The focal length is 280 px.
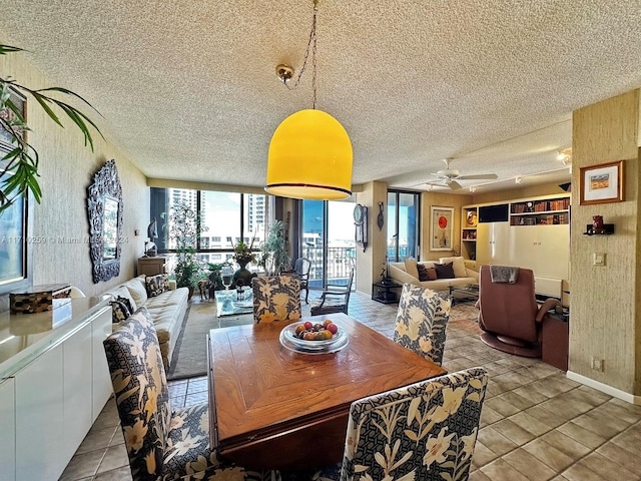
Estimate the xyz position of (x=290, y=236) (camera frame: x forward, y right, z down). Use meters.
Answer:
(6.95, -0.74, -0.09)

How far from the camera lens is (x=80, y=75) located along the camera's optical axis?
205cm

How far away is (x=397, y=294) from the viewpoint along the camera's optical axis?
19.1ft

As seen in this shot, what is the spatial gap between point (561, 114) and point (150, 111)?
12.9 feet

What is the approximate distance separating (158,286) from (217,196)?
292 cm

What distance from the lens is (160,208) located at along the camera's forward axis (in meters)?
6.27

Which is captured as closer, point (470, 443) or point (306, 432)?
point (470, 443)

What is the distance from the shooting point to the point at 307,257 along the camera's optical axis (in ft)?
23.7

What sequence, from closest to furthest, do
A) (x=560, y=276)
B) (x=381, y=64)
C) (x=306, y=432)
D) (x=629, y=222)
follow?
(x=306, y=432), (x=381, y=64), (x=629, y=222), (x=560, y=276)

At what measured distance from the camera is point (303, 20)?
1.50 metres

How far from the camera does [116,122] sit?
2.92 m

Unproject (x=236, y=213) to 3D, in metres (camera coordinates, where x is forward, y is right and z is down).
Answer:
(6.79, -2.05, -0.65)

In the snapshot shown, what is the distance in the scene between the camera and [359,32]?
5.20 feet

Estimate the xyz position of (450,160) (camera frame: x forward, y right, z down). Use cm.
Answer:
(426, 200, -123)

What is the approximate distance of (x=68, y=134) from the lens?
244 cm

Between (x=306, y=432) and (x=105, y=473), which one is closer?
(x=306, y=432)

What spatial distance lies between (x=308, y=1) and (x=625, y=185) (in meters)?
2.82

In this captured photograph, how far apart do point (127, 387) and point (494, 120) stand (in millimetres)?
3486

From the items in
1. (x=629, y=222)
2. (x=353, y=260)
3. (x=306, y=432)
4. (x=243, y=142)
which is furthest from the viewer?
(x=353, y=260)

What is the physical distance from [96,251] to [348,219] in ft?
17.3

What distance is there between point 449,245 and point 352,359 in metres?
7.02

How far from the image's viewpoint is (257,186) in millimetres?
6488

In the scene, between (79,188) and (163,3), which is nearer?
(163,3)
